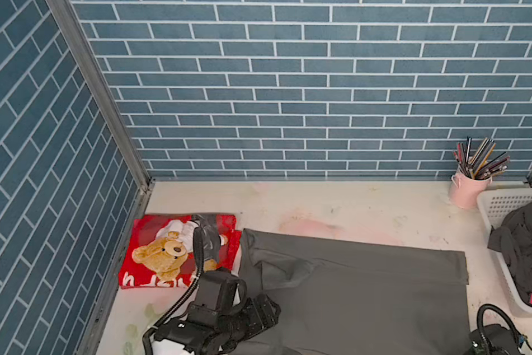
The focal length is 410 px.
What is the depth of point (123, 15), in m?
0.898
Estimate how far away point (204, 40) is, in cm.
94.4
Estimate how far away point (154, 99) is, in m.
1.058
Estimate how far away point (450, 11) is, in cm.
89.1
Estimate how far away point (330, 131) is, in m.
1.142
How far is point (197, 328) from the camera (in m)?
0.619
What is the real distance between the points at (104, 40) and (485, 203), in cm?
98.8
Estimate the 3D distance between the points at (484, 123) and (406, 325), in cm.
58.9
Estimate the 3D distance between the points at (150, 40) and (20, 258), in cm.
53.6
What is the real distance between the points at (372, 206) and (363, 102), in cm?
29.7
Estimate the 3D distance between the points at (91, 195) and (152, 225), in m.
0.156
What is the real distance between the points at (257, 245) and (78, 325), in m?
0.445
